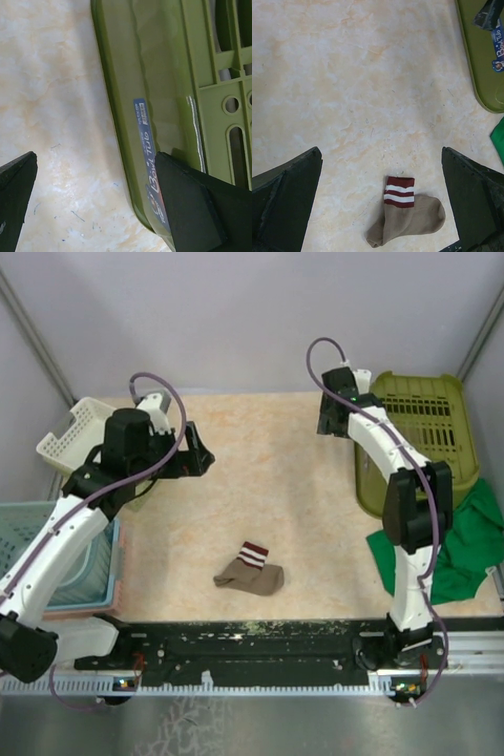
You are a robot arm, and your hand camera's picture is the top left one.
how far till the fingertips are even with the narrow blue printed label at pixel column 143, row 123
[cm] 3.4 centimeters
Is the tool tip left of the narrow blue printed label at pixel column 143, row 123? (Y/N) Y
